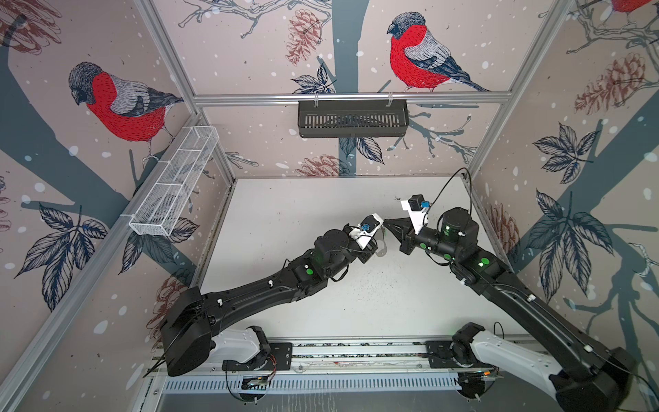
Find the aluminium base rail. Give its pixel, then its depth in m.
(325, 366), 0.736 m
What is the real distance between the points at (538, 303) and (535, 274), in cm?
49.5
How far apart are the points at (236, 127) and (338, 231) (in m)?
0.789
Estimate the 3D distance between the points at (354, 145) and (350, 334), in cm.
78.7
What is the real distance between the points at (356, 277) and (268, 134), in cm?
72.5
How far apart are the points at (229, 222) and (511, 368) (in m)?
1.049
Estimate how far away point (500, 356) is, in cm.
55.7
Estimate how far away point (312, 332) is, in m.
0.799
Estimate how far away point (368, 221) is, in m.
0.576
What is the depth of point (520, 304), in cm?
46.1
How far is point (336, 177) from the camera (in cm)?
129.9
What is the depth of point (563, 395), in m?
0.423
